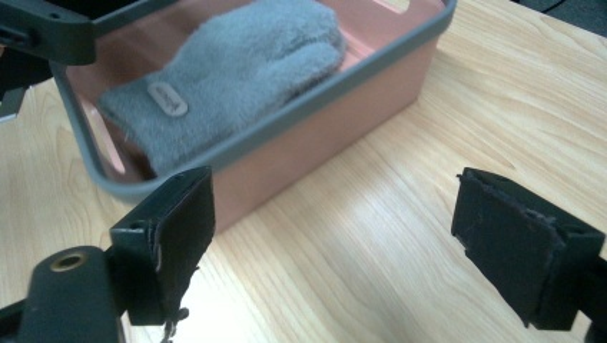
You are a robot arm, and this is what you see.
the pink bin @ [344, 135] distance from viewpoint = 24.0 centimeters
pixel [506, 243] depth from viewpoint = 7.4 centimeters
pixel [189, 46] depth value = 24.8 centimeters
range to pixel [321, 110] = 19.6 centimeters
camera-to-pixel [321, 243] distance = 22.1 centimeters
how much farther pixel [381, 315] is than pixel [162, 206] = 12.2 centimeters
